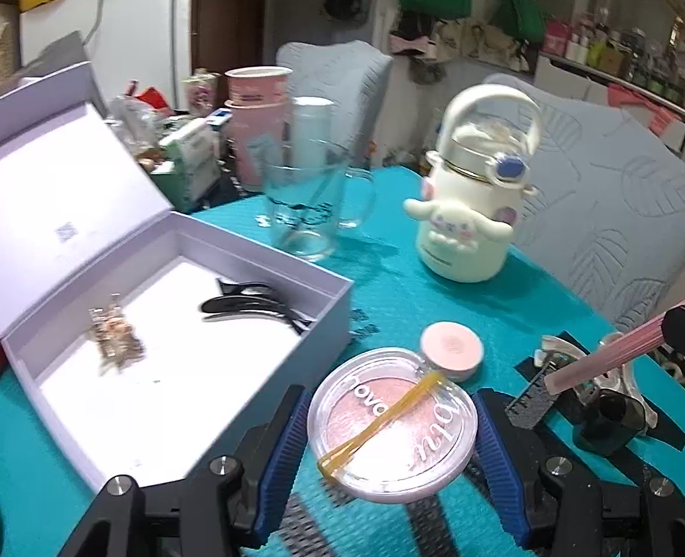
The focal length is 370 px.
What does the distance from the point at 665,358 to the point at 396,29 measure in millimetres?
2101

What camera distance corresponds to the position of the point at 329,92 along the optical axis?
0.743 meters

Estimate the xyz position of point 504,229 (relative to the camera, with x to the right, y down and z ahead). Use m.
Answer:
(0.133, -0.042, 0.283)

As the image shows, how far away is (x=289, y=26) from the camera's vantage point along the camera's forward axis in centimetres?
278.1

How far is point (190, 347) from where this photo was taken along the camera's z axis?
288 millimetres

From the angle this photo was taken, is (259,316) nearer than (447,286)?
Yes

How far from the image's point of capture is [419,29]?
5.389 ft

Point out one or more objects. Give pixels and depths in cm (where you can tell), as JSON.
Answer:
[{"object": "glass mug", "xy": [304, 204]}, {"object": "black hair clip", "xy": [250, 306], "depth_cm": 31.6}, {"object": "small pink round case", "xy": [452, 345], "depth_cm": 27.3}, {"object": "mat", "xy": [388, 276], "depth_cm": 37.2}, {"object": "white character bottle", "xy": [466, 204], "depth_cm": 30.3}, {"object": "gold ornament", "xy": [113, 340], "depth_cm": 26.1}]

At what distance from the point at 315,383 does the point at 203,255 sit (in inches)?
7.30

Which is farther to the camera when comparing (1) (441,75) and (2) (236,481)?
(1) (441,75)

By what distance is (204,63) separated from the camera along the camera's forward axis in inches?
123.55

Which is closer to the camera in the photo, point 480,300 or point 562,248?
point 480,300

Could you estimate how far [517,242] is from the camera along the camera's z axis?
20.41 inches

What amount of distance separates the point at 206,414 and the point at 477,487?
0.640 feet

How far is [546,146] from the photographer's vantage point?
48.3 centimetres

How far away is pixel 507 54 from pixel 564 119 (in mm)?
2108

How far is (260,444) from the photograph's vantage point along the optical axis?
0.285 ft

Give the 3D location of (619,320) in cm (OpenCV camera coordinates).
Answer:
(36.4, 5.1, 38.4)
